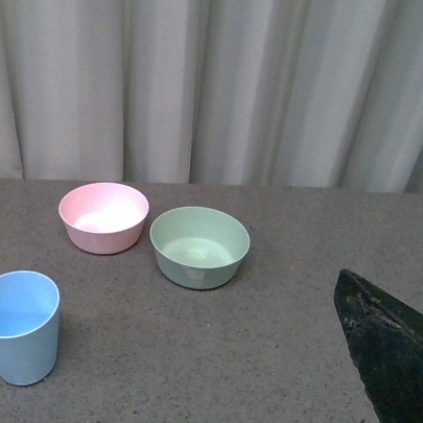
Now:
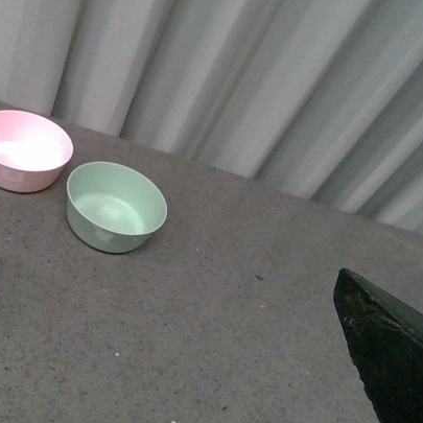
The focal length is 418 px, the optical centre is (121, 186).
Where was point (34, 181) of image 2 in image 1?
[122, 240]
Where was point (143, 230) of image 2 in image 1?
[231, 260]
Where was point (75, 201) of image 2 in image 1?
[162, 249]
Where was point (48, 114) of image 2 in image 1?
[120, 179]
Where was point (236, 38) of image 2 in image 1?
[271, 62]
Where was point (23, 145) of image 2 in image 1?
[105, 212]
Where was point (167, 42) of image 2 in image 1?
[209, 86]
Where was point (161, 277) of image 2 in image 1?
[261, 302]
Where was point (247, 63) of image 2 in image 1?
[290, 81]
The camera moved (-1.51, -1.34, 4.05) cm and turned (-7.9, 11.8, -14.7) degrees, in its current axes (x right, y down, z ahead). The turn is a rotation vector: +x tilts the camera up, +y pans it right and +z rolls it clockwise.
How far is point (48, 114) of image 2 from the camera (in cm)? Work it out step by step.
Same point in image 1: (120, 179)
Lens distortion: small
Without the rotation = (120, 179) rotated by (7.9, -11.8, 14.7) degrees = (42, 109)
Disparity in x = 42 - 48 = -6 px, too small to triangulate
Estimated depth ≈ 65.9 cm
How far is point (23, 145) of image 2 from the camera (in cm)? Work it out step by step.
Same point in image 1: (105, 212)
Lens distortion: small
Without the rotation = (105, 212) rotated by (7.9, -11.8, 14.7) degrees = (19, 138)
Disparity in y = 138 - 145 = -7 px, too small to triangulate
Estimated depth ≈ 54.8 cm
